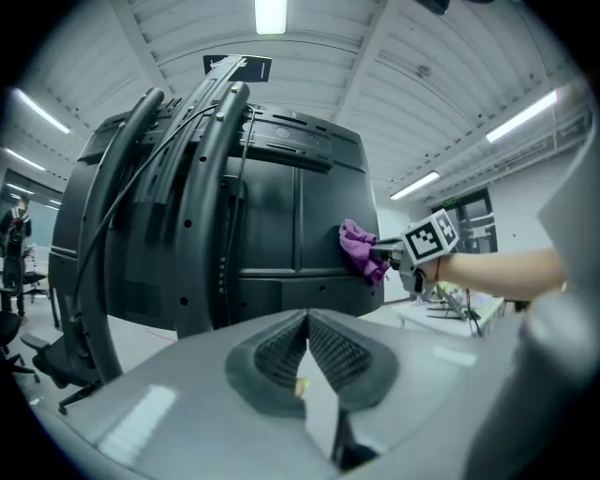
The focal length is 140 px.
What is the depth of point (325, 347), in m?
0.084
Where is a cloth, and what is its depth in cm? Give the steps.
Position in the image: (354, 240)
Opposite edges: (343, 222), (384, 275)
Apparent size = sqrt((384 - 343)**2 + (275 - 222)**2) = 67 px
Physical size ~ 16.8 cm
Depth = focal length * physical size / apparent size = 140 * 16.8 / 67 = 35.1 cm
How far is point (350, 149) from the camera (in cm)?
44.8
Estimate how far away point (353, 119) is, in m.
1.446
